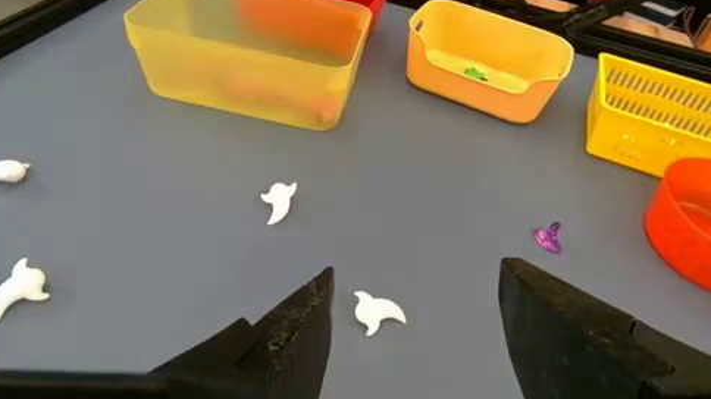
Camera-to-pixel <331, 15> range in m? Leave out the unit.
0.452
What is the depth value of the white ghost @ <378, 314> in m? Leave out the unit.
0.281
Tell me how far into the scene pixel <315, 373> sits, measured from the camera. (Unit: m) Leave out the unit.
0.085
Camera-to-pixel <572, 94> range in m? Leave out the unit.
0.516
